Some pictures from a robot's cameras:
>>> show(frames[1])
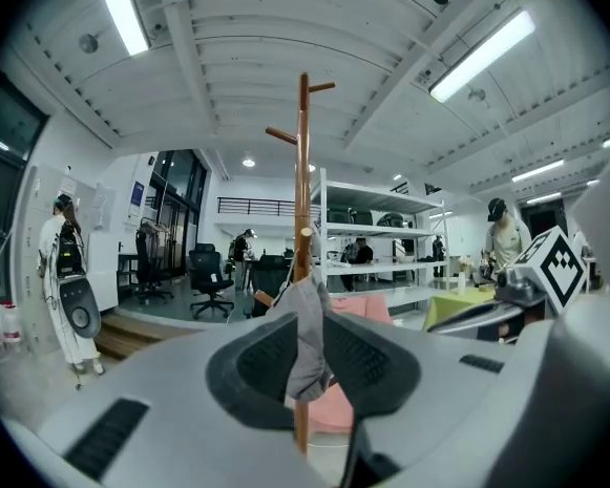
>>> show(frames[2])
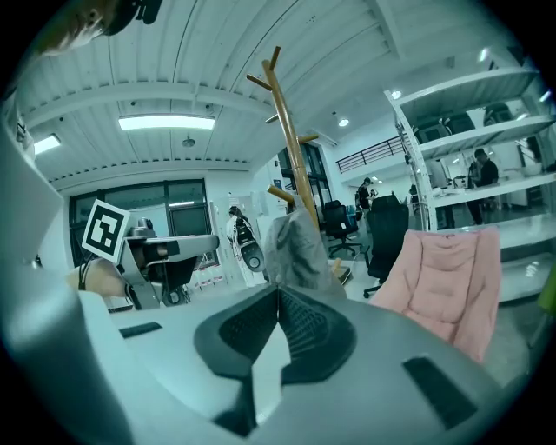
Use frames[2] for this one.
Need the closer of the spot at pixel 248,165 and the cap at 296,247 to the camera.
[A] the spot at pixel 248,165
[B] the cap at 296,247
B
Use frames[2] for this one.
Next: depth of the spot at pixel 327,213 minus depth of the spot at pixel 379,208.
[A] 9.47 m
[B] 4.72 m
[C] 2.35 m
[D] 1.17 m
D
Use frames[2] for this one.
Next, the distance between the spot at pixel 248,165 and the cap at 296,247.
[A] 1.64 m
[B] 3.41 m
B
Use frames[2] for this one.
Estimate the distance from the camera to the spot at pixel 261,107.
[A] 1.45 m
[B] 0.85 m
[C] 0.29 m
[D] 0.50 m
A
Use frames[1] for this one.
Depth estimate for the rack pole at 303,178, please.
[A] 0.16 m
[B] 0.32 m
B
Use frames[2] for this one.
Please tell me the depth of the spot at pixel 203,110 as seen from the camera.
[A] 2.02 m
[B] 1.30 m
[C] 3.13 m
B
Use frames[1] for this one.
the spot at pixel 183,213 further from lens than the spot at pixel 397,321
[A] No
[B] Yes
B
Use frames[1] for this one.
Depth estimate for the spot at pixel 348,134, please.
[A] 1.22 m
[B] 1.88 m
B
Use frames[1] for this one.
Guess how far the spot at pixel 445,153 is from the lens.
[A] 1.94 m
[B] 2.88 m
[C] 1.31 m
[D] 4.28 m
A
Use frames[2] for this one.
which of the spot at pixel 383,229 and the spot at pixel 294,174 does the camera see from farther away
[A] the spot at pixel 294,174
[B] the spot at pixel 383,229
B
